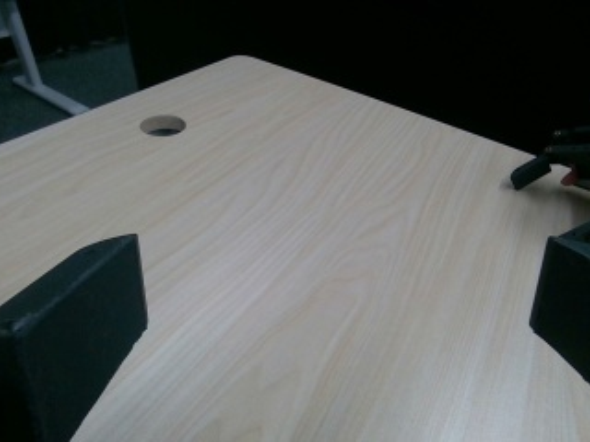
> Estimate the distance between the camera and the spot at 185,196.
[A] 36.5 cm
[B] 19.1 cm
A
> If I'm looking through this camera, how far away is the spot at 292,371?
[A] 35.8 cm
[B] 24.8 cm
B
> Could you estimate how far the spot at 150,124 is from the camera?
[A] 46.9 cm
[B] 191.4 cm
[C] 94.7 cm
A
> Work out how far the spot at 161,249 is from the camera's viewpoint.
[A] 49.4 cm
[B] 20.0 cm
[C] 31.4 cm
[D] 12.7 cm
C
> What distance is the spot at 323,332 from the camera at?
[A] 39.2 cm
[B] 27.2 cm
B
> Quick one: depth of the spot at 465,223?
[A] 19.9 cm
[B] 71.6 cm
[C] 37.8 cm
C
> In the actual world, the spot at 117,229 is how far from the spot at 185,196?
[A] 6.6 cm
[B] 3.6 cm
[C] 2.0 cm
A
